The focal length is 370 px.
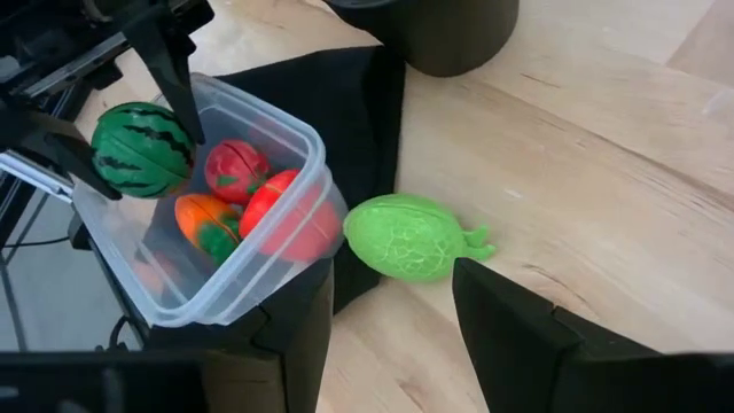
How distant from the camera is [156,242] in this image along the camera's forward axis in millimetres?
290

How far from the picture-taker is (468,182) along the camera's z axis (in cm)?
23.2

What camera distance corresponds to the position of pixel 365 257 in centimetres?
20.7

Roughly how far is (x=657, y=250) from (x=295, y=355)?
0.193m

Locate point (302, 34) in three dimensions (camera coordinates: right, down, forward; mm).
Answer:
(-56, -157, 332)

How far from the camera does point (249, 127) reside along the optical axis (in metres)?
0.269

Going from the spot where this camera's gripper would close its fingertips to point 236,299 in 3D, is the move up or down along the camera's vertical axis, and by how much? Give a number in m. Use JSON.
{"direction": "down", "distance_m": 0.031}

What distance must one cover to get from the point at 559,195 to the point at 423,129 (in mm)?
96

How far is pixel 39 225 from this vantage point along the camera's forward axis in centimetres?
51.3

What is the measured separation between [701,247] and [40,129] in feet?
1.197

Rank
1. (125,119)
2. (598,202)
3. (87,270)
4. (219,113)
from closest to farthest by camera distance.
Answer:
1. (598,202)
2. (125,119)
3. (219,113)
4. (87,270)

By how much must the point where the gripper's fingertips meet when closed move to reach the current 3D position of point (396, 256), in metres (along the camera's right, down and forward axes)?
(0.006, 0.006, 0.091)

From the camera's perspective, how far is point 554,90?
0.717ft

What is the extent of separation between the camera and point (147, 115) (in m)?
0.227

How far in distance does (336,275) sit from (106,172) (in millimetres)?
155

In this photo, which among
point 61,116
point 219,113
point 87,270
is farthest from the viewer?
point 61,116

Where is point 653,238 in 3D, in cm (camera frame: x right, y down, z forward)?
(14.2, 1.4, 18.2)

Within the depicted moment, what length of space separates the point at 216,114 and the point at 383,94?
12.8cm

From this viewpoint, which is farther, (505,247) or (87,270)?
(87,270)

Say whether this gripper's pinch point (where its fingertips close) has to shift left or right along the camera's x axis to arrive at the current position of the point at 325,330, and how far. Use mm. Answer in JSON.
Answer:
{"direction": "left", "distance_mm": 20}

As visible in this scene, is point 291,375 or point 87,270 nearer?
point 291,375

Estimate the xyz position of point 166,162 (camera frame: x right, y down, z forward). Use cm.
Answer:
(-12.4, -3.0, 23.2)

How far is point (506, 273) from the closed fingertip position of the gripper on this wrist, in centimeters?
12.4

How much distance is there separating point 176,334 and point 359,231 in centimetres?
21.7

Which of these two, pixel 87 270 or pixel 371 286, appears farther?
pixel 87 270

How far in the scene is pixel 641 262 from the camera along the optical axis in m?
0.182

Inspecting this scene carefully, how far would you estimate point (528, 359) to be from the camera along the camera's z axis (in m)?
0.069
